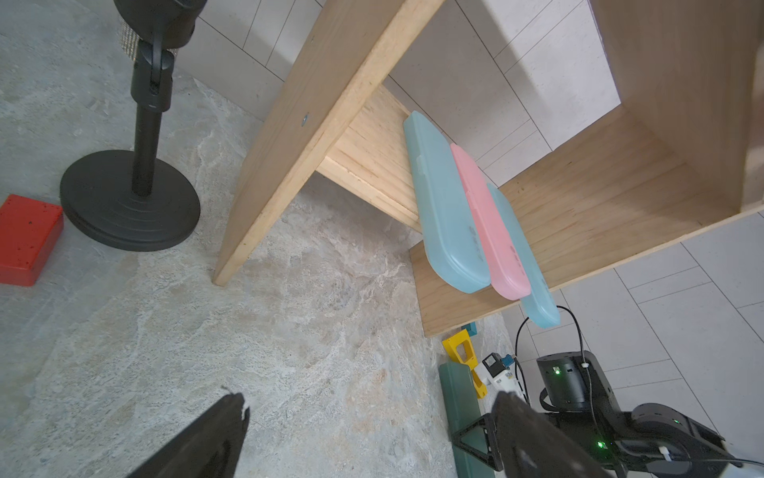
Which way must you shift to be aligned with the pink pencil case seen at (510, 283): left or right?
Right.
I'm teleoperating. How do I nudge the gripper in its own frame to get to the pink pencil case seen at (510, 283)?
Right by 143 mm; down by 63 mm; forward by 168 mm.
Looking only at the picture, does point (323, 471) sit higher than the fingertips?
No.
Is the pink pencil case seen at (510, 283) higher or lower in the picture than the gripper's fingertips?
Higher.
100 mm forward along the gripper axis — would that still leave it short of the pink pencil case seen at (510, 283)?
Yes.
